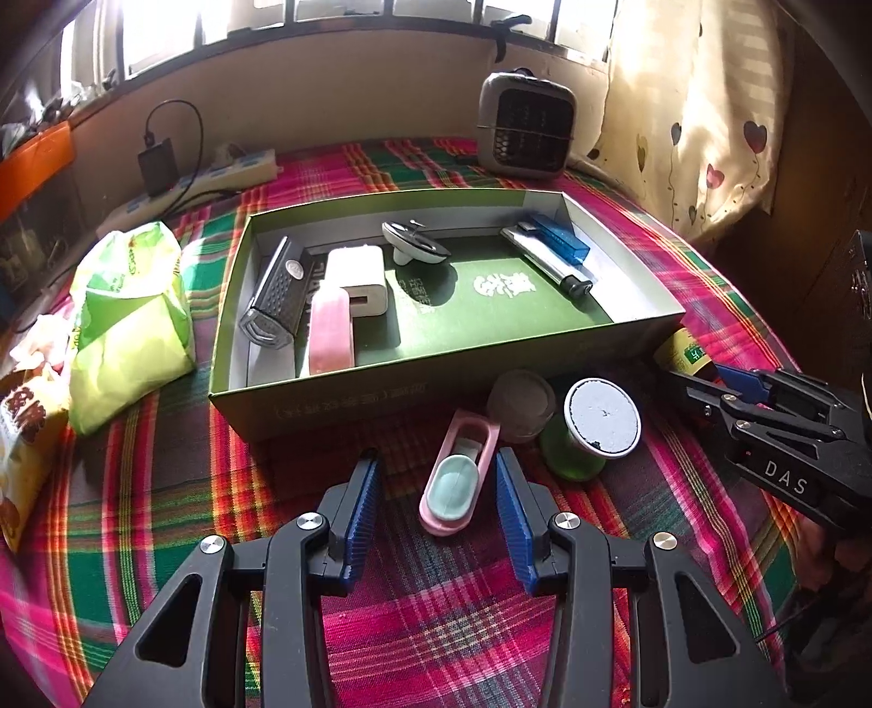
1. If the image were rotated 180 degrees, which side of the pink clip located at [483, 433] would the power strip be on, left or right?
right
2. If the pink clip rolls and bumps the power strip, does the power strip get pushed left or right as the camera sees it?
left
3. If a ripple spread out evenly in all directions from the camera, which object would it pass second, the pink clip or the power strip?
the power strip
